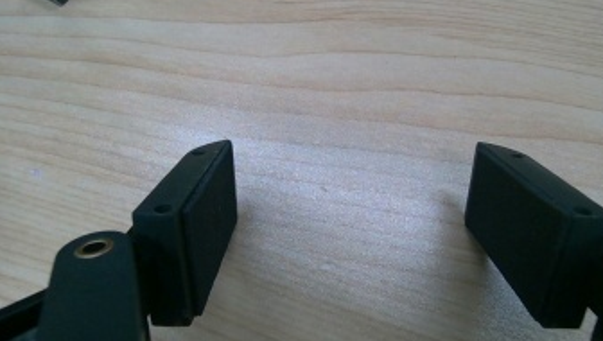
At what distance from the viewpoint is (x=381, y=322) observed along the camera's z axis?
0.095m

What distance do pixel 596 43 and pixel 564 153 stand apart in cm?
5.3

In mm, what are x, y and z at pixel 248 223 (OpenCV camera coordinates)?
(-14, 14, 107)

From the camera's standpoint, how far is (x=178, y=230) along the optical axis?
0.065 m

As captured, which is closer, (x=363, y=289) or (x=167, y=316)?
(x=167, y=316)

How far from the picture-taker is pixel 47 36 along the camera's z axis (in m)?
0.141

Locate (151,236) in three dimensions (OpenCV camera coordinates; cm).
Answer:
(-2.4, 1.1, 6.5)

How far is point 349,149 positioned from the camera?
117mm

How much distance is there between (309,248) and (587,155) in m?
0.089

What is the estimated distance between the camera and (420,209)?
4.23 inches

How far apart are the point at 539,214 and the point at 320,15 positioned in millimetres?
106

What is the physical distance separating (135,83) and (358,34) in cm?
7.8

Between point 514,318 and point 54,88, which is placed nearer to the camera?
point 514,318

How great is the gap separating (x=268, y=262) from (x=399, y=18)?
0.100 meters

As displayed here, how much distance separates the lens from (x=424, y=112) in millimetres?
122

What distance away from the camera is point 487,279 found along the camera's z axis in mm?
98

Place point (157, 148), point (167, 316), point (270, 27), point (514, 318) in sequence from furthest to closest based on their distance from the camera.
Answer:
point (270, 27) > point (157, 148) > point (514, 318) > point (167, 316)

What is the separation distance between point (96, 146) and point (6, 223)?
1.18 inches

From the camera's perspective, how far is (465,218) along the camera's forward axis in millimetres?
105

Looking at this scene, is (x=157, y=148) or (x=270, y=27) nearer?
(x=157, y=148)

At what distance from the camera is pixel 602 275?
6.2 centimetres

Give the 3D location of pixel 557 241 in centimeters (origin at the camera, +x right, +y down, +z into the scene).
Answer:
(4.3, 1.2, 6.3)

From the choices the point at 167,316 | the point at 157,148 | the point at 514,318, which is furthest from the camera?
the point at 157,148
